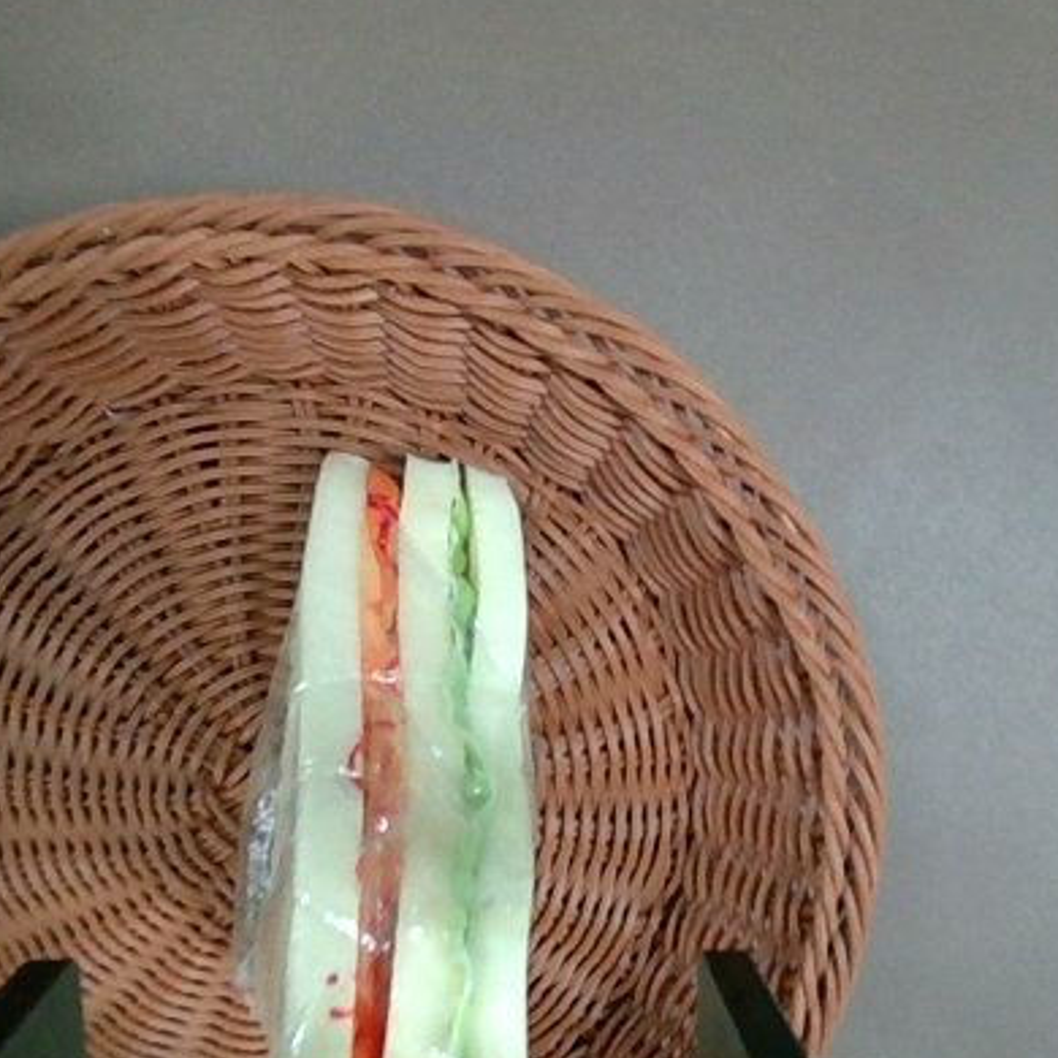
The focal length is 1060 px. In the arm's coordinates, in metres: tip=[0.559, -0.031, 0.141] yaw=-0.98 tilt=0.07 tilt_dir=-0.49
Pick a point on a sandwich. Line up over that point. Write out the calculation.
Sandwich: at (397, 828)
Spot straight below the gripper: (460, 888)
Error right in the picture ≈ -0.011 m
Error up in the picture ≈ 0.010 m
Picture right, in the arm's axes = (cos(yaw), sin(yaw)) = (cos(-0.98), sin(-0.98)) = (0.557, -0.830)
Picture up, in the arm's axes = (-sin(yaw), cos(yaw)) = (0.830, 0.557)
Move = error right × picture right + error up × picture up = -0.011 × (0.557, -0.830) + 0.010 × (0.830, 0.557) = (0.002, 0.015) m
New position = tip + move = (0.559, -0.031) + (0.002, 0.015) = (0.561, -0.016) m
Distance to move = √(0.002² + 0.015²) = 0.015 m
Lined up before moving (within 0.02 m)? 0.015 < 0.02, so yes
